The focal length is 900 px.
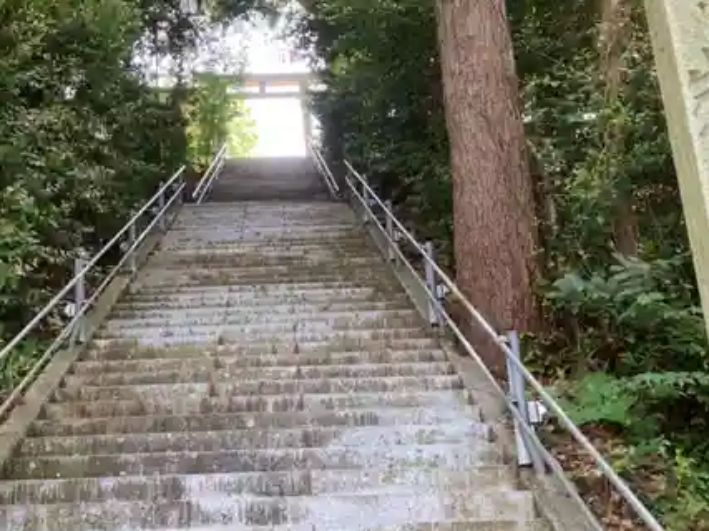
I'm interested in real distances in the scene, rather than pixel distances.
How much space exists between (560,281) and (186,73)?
11.2 m

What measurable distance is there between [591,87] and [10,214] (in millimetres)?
4897

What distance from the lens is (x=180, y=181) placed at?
45.1 feet

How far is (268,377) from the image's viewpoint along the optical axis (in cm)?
599

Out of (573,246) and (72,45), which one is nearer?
(573,246)

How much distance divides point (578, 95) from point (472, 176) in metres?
1.40

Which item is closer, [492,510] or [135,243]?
[492,510]

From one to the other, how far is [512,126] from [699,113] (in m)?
3.65

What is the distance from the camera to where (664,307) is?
17.7 feet

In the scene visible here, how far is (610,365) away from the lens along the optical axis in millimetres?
6095

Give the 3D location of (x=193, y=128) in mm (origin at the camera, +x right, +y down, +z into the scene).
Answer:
(-3186, -2704, 17759)

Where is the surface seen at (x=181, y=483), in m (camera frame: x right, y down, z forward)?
(-0.87, 1.10, 4.46)

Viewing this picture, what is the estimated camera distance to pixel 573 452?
4878 mm

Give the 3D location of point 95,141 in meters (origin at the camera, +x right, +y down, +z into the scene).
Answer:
(-2.88, -1.38, 9.90)

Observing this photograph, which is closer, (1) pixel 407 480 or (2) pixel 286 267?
(1) pixel 407 480

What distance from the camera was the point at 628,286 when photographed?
561 cm

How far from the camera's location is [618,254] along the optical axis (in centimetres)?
616

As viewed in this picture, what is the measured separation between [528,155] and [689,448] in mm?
3125

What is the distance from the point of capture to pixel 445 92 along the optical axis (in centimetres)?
746

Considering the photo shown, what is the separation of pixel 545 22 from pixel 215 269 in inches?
166

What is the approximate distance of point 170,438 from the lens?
196 inches

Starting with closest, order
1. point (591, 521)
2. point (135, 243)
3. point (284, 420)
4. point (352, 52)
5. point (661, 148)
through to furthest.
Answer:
1. point (591, 521)
2. point (284, 420)
3. point (661, 148)
4. point (135, 243)
5. point (352, 52)

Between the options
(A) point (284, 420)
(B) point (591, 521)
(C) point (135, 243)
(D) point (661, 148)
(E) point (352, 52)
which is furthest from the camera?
(E) point (352, 52)
